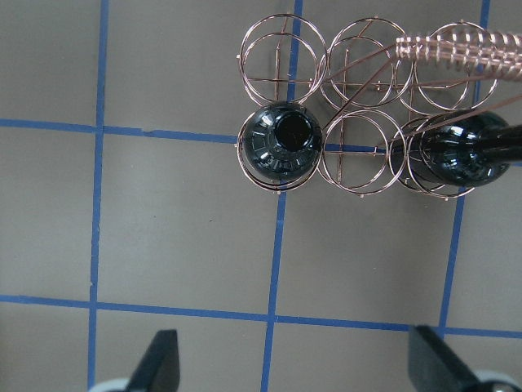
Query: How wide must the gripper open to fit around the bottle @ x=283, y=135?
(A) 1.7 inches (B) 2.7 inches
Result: (B)
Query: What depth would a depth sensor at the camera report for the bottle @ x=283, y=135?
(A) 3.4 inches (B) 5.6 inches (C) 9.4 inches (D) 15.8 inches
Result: (C)
